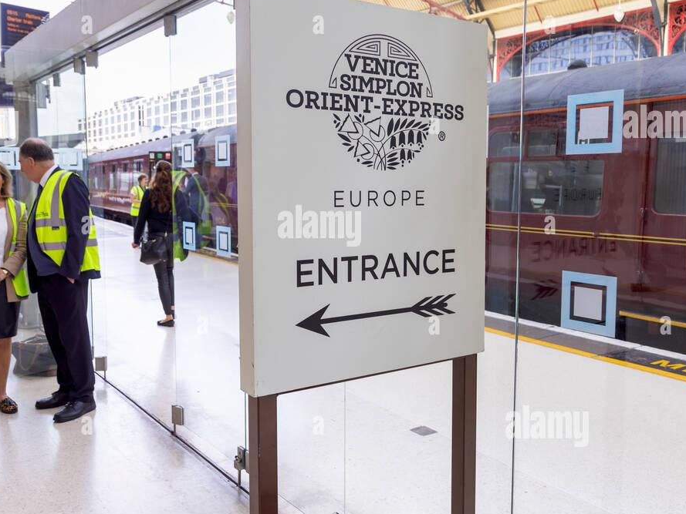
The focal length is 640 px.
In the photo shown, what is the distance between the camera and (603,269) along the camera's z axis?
2.00 m

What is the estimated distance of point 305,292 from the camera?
5.00 ft

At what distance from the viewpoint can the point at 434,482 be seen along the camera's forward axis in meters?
2.66

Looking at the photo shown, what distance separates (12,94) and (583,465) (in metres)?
4.82

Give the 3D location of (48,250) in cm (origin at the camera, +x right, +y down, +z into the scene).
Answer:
(-167, -4, 356)

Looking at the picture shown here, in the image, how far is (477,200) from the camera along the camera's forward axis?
6.02 ft

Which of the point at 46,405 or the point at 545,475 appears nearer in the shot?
the point at 545,475

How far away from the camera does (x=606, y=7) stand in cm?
189

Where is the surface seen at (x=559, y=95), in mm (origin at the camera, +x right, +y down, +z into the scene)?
(677, -504, 2024)

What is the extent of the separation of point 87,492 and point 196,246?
1254mm

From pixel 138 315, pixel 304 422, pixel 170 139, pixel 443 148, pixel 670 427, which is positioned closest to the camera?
pixel 443 148

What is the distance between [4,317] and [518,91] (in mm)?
3092

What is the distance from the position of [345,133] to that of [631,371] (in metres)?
1.23

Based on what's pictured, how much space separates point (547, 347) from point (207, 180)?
5.75 feet

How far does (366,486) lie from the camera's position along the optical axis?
2.64 m

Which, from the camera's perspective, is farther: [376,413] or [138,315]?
[138,315]

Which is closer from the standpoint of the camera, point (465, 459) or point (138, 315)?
point (465, 459)

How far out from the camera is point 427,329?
1.74 m

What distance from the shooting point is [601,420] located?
7.67ft

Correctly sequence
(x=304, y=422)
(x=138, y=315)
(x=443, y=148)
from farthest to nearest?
(x=138, y=315) → (x=304, y=422) → (x=443, y=148)

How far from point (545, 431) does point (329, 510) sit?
0.91 m

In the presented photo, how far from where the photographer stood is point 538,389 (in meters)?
2.38

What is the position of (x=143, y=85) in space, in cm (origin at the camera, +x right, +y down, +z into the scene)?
(-134, -115, 423)
